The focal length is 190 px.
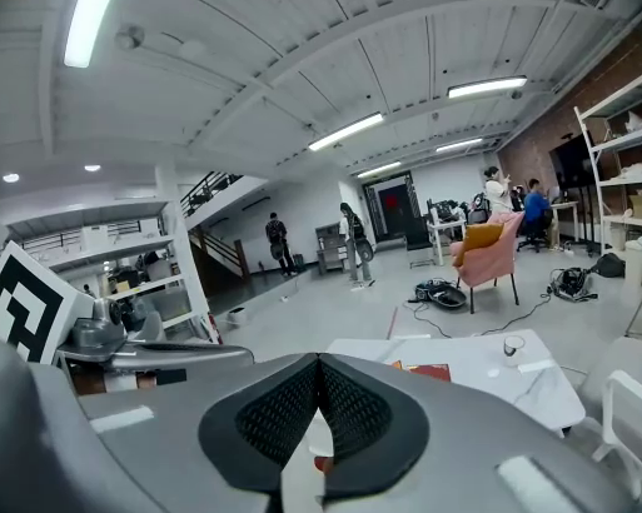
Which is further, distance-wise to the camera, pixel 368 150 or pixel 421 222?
pixel 368 150

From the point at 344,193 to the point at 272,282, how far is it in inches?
115.02

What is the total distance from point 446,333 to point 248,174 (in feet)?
12.846

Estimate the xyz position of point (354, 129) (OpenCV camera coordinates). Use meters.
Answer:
(0.486, -1.823, 2.406)

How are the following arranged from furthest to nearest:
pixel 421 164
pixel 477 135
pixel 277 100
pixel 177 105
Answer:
pixel 421 164 > pixel 477 135 > pixel 277 100 > pixel 177 105

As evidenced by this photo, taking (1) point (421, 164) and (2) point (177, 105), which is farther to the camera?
(1) point (421, 164)

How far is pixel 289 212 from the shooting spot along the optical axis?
5254 millimetres

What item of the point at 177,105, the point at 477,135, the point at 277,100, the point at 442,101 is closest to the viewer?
the point at 177,105

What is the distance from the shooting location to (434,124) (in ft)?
10.618

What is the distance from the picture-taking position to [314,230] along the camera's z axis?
200.01 inches

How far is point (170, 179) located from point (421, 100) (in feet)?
12.948

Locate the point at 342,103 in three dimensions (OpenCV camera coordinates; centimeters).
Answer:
(31.1, -222.0, 230.2)

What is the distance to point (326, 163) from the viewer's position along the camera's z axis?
453.4cm

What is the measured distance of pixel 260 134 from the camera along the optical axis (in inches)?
103.06

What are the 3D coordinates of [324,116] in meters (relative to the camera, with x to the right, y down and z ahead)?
(0.061, -2.167, 2.558)

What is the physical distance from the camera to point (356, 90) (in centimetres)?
206.1

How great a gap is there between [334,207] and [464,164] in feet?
13.818

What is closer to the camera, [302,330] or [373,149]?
[302,330]

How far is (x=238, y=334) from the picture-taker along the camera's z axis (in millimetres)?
2340

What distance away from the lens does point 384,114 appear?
2717 mm

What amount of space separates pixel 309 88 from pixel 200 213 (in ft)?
16.760

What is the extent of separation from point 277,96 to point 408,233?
3221 millimetres

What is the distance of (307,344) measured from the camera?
1791mm
